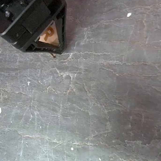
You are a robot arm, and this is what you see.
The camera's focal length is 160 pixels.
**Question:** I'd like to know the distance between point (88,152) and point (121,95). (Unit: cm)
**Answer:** 8.4

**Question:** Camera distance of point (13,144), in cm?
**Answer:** 22.6

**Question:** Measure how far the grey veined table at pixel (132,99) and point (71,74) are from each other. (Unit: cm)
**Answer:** 9.5

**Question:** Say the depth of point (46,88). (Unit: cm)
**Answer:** 24.0

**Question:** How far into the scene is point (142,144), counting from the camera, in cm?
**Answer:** 19.2

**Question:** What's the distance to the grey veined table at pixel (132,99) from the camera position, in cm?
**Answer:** 21.0

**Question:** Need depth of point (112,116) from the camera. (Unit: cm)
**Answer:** 20.9

